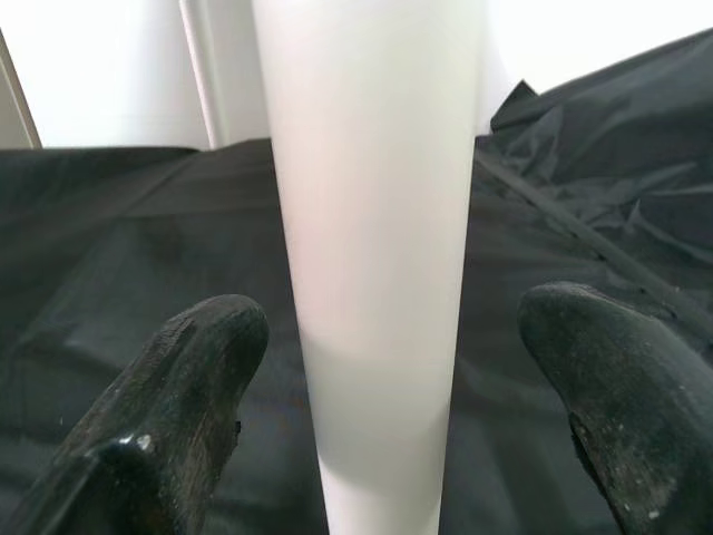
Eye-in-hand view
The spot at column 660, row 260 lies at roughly 0.305 m from the camera.
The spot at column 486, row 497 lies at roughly 0.155 m from the camera.
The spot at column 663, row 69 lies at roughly 0.391 m from the camera.
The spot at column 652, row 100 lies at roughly 0.402 m from the camera.
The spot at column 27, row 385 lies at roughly 0.197 m from the camera.
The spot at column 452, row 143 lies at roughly 0.071 m from the camera.
